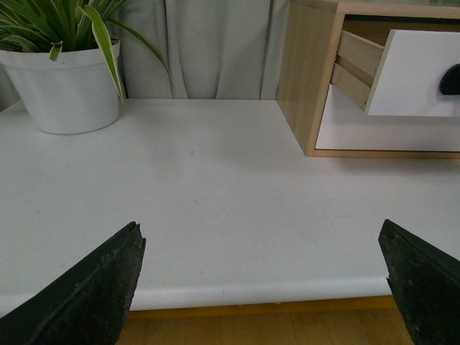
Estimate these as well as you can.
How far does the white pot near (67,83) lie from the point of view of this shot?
0.426 metres.
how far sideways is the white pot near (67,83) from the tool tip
Left: 0.252 metres.
